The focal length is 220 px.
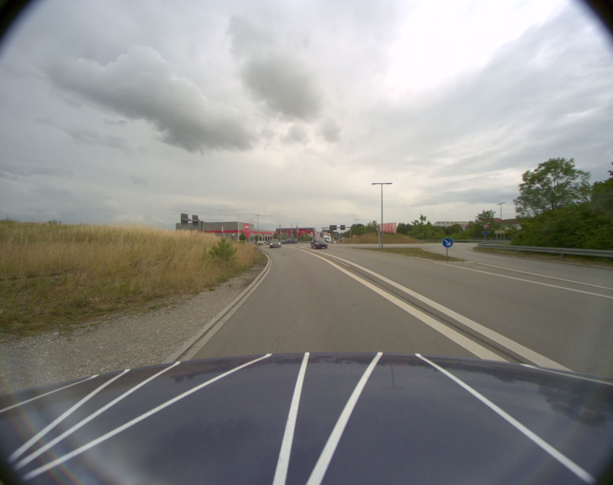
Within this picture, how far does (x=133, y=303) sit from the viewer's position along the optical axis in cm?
507

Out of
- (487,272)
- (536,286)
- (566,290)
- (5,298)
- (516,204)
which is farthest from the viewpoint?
(516,204)

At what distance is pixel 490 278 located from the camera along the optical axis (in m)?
7.93

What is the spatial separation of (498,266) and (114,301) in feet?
51.2

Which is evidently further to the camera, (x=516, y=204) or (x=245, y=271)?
(x=516, y=204)

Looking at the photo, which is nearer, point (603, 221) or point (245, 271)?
point (245, 271)

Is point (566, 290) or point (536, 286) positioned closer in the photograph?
point (566, 290)

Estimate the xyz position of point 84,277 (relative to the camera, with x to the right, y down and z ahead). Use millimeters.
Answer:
(-5927, 859, 5709)

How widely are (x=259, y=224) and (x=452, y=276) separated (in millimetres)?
51755

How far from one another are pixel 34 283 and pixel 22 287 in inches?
48.6

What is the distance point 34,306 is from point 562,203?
3115 cm

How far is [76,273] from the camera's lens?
6.52m

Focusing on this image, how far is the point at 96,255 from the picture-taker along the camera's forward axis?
23.5 feet

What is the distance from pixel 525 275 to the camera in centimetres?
846

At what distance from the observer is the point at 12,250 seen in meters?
7.72

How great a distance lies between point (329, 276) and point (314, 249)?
19258mm

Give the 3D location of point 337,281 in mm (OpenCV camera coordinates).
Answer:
(1164, 1433, 8484)

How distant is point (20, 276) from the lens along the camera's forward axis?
5.69 metres

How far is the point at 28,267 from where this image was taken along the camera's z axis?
583 cm

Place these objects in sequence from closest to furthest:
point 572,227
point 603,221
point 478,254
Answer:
1. point 603,221
2. point 572,227
3. point 478,254

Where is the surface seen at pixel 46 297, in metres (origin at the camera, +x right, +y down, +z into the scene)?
(-5.48, 1.10, 4.52)

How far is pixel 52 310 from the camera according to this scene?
4.03 meters

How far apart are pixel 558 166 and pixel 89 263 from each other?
112ft
